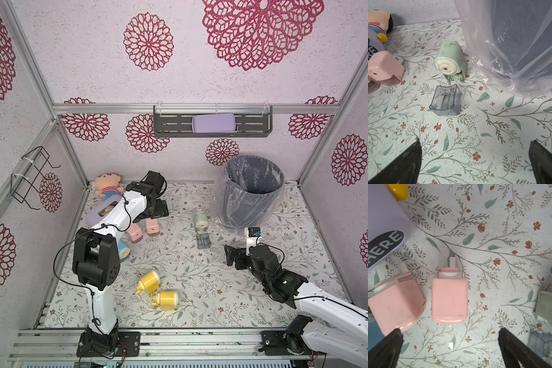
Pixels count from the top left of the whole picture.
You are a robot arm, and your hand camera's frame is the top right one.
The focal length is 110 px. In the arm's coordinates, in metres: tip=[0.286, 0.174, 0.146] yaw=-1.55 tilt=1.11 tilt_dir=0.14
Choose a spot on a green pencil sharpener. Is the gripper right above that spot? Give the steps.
Green pencil sharpener: pixel (450, 62)
Where the gripper would land: (494, 162)
Error right in the image ~ -0.071 m
Error up in the image ~ 0.167 m
Image right, in the arm's axes = (cos(yaw), sin(yaw)) = (cos(-1.55), sin(-1.55)) = (0.021, -1.000)
Image up, in the arm's axes = (-sin(yaw), cos(yaw)) = (1.000, 0.021)
Move = error right * image right + error up * image up = -0.071 * (0.021, -1.000) + 0.167 * (1.000, 0.021) = (0.166, 0.075) m
Target = tip + move = (0.286, 0.174) + (0.166, 0.075) = (0.452, 0.249) m
Length of the move = sqrt(0.166**2 + 0.075**2) = 0.182 m
Lined up (within 0.02 m)? 0.182 >= 0.02, so no
